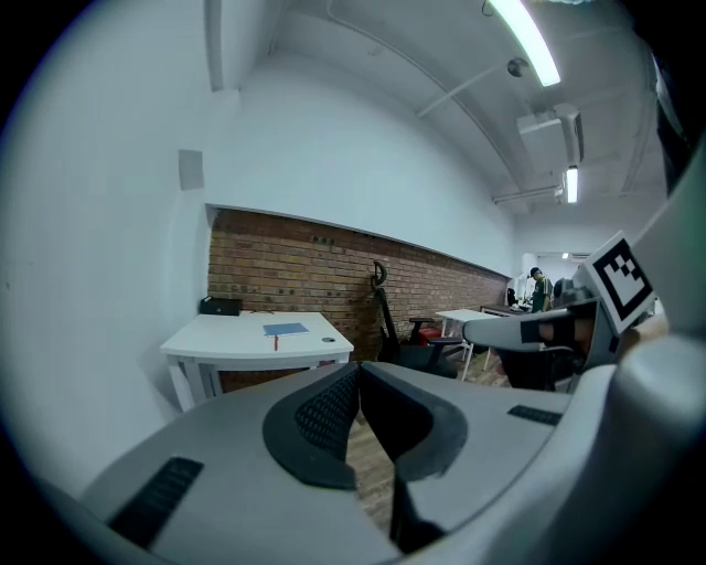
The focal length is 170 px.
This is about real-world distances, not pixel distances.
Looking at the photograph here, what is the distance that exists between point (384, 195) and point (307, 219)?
0.687 metres

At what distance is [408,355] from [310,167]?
153.1 cm

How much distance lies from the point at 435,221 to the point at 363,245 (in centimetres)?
88.0

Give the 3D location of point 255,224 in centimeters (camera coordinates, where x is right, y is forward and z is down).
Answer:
(-69.3, 101.8, -38.7)

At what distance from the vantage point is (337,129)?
1.065 metres

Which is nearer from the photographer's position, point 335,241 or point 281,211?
point 281,211

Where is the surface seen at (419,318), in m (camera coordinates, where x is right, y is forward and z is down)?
(0.608, 1.517, 0.362)

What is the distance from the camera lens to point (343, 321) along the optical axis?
4.516 ft

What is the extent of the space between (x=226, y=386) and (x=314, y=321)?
887 mm

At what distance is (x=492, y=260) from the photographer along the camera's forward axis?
2484mm

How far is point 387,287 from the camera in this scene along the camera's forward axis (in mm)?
1568

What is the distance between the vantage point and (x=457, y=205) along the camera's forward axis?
1848 millimetres

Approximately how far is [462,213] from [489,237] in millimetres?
995

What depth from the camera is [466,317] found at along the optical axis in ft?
5.263

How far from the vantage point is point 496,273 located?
2.762 metres

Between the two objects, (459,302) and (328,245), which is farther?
(459,302)

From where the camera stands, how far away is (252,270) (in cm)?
103.2

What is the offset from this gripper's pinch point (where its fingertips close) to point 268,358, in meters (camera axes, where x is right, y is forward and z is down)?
(-0.347, 0.461, 0.248)

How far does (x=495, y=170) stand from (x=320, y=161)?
3.087 meters

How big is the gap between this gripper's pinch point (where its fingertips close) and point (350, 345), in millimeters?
676

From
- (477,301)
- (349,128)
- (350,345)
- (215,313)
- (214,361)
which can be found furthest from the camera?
(477,301)

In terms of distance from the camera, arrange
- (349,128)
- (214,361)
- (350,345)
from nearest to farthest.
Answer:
(214,361), (350,345), (349,128)

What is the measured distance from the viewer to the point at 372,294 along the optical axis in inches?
58.74

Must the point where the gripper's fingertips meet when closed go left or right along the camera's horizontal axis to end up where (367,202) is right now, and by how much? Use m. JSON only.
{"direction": "right", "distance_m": 0.085}

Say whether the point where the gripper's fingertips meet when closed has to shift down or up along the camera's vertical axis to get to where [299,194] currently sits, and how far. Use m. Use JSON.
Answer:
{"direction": "up", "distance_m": 0.621}

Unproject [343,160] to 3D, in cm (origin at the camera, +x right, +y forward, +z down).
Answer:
(-9.5, 111.8, -92.1)
